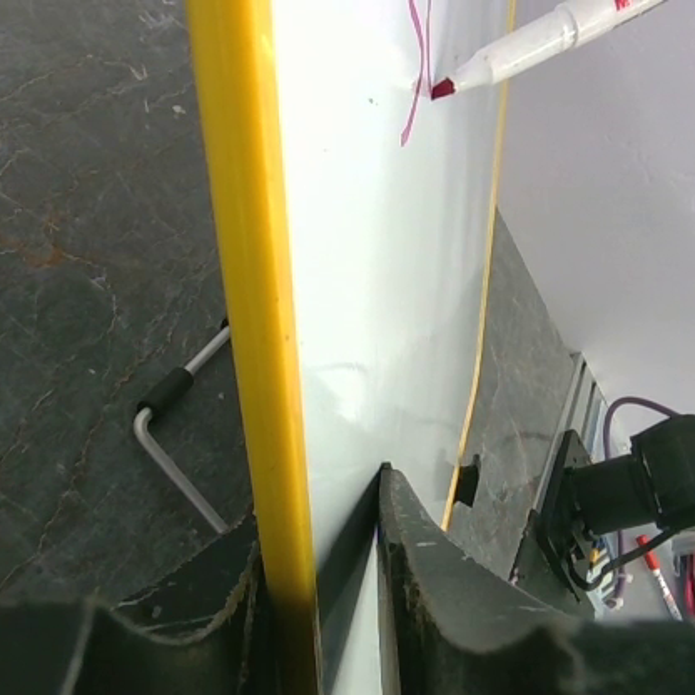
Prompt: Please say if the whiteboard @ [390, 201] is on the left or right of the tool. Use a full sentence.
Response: To line up with the whiteboard @ [390, 201], the gripper must shift right.

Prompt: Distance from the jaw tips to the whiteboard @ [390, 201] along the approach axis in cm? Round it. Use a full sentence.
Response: For the fingertips to be even with the whiteboard @ [390, 201], the arm must advance 3 cm.

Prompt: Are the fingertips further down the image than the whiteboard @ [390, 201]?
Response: Yes.

